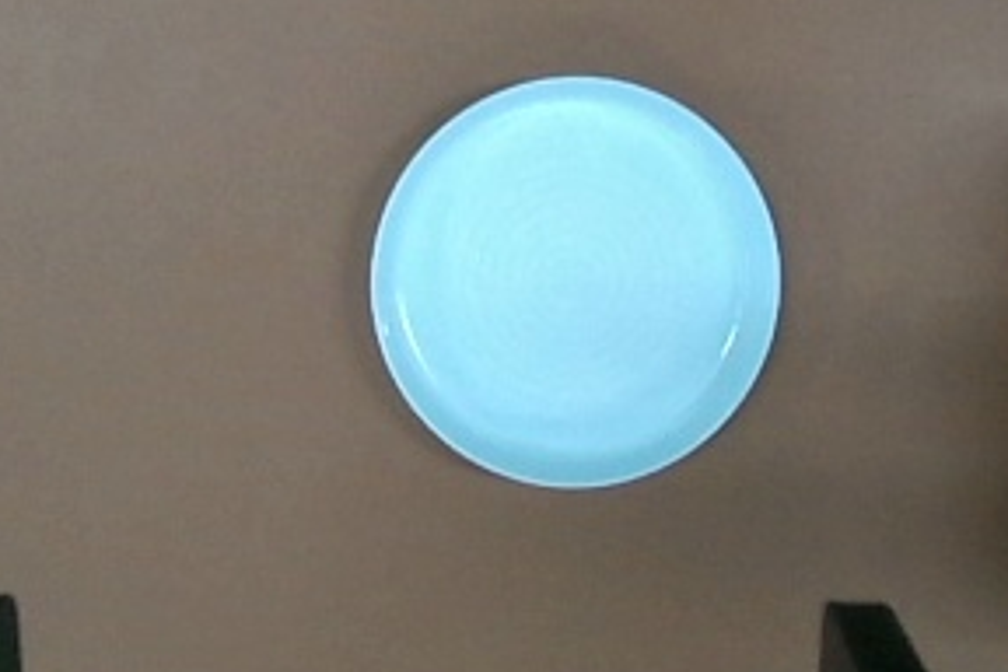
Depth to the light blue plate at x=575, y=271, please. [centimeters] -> About 62.5 cm.
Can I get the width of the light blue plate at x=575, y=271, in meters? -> About 0.186 m.
